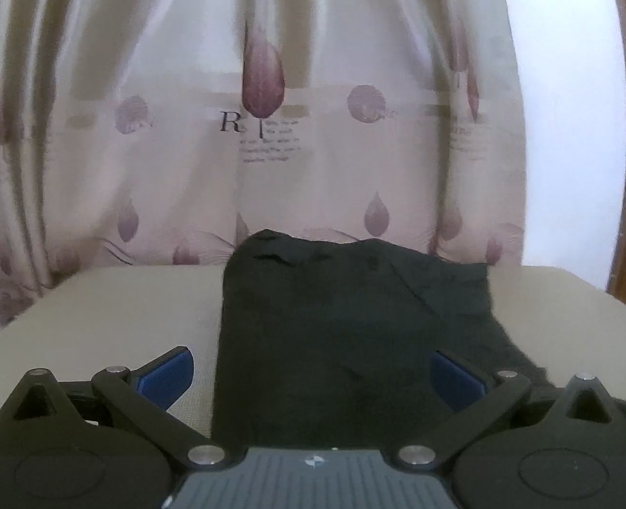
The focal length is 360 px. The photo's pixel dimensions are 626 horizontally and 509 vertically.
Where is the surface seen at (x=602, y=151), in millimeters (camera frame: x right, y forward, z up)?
(806, 733, 298)

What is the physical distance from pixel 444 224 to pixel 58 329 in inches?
29.28

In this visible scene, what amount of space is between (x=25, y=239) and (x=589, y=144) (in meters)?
1.398

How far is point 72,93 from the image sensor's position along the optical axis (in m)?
0.534

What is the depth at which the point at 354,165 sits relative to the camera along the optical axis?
69.9cm

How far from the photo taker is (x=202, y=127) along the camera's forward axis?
65.6 centimetres

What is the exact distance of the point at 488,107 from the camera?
65.7 centimetres

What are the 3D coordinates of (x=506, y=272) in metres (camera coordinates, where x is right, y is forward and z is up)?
(0.445, 0.745, -0.037)

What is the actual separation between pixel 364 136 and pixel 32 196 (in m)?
0.698

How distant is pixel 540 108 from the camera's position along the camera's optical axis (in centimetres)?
69.1

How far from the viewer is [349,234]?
745mm

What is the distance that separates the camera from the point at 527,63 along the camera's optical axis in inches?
25.84

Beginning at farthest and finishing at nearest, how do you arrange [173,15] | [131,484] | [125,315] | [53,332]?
[173,15] → [125,315] → [53,332] → [131,484]

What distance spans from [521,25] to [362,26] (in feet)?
1.352

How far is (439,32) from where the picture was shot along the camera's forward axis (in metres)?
0.592

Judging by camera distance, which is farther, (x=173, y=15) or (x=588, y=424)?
(x=173, y=15)

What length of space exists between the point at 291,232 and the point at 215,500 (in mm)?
681

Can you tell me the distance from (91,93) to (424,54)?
671 millimetres

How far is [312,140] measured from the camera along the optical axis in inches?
25.95

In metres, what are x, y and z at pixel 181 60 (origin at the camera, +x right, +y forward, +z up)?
(-0.259, 0.606, 0.385)

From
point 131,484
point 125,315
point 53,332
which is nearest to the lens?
point 131,484

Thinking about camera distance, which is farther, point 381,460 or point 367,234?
point 367,234

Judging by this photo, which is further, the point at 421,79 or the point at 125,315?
the point at 421,79
